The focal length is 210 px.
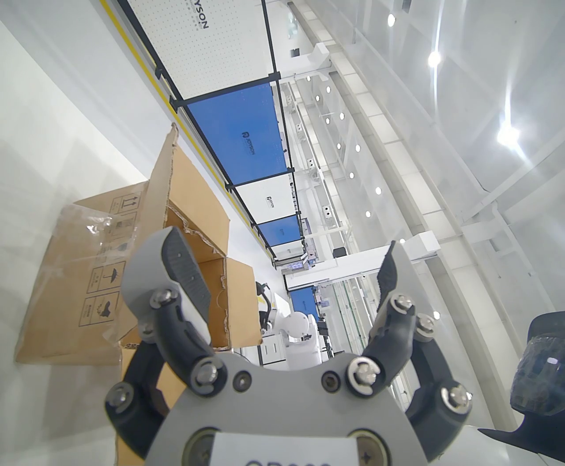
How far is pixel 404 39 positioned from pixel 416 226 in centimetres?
432.8

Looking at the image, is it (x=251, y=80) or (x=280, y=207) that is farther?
(x=280, y=207)

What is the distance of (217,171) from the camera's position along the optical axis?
121.02 inches

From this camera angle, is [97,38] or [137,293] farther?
[97,38]

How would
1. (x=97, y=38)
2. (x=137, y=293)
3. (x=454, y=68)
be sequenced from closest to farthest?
(x=137, y=293) < (x=97, y=38) < (x=454, y=68)

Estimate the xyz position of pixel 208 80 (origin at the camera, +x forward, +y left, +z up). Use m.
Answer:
(2.030, 0.787, 1.519)

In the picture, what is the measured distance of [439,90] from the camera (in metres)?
4.074

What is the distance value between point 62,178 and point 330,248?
6.835 m

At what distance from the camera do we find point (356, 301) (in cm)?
683.9

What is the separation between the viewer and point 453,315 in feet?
15.107

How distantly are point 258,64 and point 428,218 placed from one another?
180.51 inches

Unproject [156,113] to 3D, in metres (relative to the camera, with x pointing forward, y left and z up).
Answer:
(1.789, 1.153, 1.052)

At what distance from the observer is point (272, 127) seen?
8.686 feet

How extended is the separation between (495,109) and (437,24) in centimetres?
202.6

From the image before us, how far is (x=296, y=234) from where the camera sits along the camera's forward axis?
5.226 meters

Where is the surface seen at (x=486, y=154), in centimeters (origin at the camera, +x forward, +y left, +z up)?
(358.2, -360.2, 143.2)

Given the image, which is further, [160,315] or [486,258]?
[486,258]

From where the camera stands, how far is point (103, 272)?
24.9 centimetres

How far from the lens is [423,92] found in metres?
4.414

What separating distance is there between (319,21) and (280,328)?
9.949m

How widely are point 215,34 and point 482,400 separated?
7.499 meters

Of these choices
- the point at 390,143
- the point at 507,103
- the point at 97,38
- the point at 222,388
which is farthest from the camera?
the point at 390,143

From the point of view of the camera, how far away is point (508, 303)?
3742mm
